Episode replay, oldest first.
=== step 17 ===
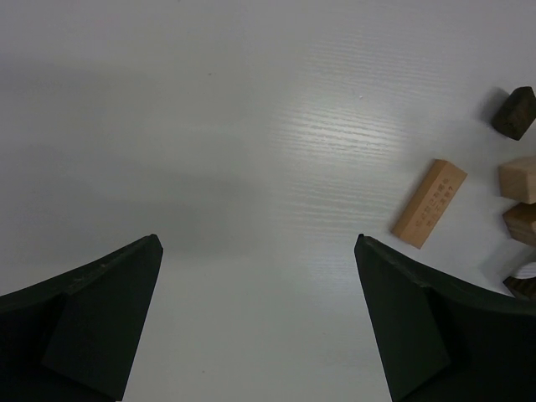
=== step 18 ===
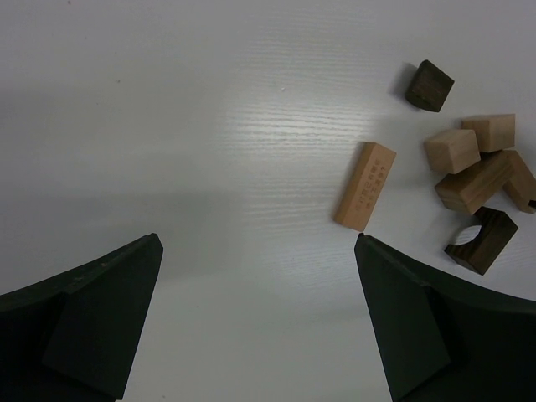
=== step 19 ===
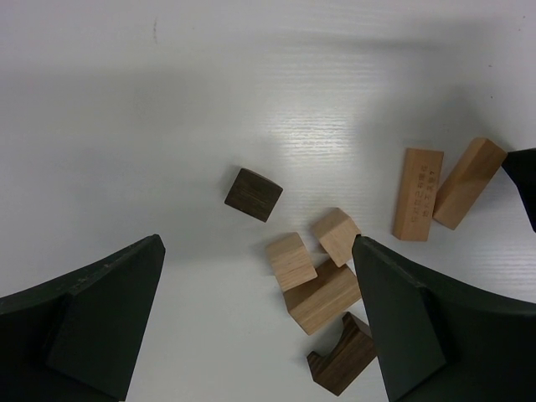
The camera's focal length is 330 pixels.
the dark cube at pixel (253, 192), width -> roughly 3.5 centimetres
